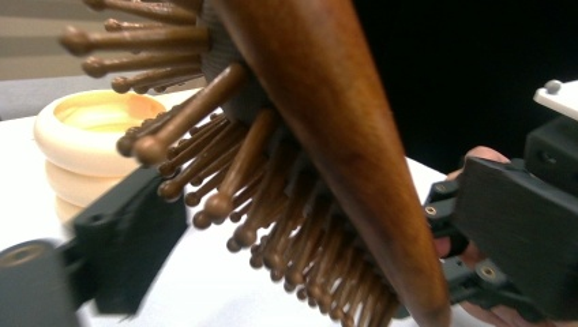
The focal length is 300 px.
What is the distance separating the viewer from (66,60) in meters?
1.249

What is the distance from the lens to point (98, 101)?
252 mm

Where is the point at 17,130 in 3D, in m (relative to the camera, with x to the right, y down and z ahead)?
(-0.342, -0.042, 0.369)

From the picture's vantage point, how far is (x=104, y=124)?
0.829 feet

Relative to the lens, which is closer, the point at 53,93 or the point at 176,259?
the point at 176,259

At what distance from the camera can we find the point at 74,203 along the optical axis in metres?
0.222

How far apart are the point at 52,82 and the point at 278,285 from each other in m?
1.535

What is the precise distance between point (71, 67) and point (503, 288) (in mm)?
1622

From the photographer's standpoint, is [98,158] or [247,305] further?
[247,305]

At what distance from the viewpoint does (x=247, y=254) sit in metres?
0.263

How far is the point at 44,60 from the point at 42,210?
130.8 cm

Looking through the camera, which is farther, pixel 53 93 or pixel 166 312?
pixel 53 93

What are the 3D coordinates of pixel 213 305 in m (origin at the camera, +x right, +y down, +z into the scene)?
(-0.056, 0.105, 0.218)

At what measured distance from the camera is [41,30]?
3.787 ft

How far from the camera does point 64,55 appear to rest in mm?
1238

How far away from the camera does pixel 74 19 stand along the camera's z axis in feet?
3.956

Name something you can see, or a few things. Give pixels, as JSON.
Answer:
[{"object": "hairbrush", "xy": [327, 136]}]

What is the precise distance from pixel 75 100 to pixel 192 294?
181 mm
